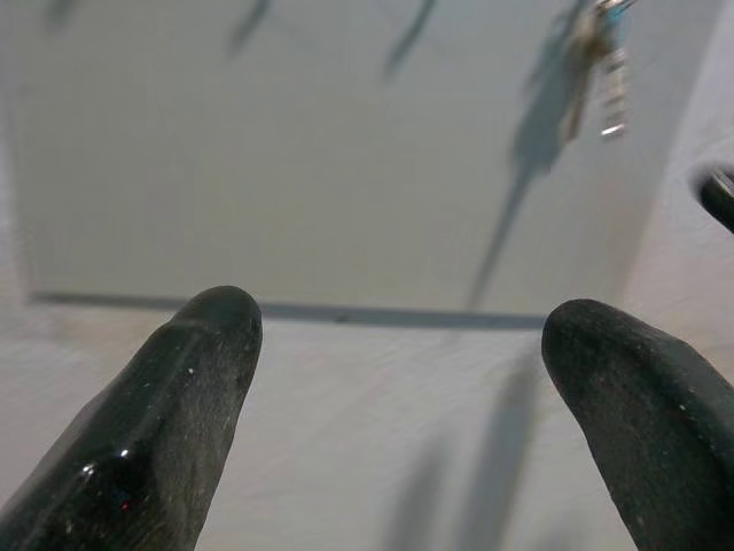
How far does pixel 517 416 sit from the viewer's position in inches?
10.51

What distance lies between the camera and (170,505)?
6.1cm

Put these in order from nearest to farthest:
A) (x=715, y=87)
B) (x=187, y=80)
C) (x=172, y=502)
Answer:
(x=172, y=502)
(x=187, y=80)
(x=715, y=87)

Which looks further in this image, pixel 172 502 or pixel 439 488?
pixel 439 488

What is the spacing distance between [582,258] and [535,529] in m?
0.195

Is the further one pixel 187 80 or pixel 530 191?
pixel 530 191

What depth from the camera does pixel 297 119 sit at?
183 millimetres

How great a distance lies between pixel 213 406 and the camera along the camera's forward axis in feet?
0.243

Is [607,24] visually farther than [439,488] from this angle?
No

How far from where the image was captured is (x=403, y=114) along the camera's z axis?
7.41 inches

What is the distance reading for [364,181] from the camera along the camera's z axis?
0.197 m

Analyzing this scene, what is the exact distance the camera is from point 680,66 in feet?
0.651

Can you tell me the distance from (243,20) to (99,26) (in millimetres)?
50

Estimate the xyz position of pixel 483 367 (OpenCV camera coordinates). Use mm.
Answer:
(59, 50, 248)

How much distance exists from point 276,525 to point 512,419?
15.0cm

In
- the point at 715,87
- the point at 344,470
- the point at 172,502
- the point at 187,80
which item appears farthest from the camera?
the point at 344,470

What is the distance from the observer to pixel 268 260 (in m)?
0.204

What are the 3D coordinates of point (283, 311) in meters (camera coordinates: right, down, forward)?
(-0.041, 0.017, 0.215)

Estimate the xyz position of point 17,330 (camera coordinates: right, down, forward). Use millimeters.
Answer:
(-154, 24, 199)

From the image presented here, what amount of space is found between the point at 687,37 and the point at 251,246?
8.05 inches

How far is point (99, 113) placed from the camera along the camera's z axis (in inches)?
6.74

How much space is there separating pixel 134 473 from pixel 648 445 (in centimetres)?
7.0

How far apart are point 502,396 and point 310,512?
131 millimetres
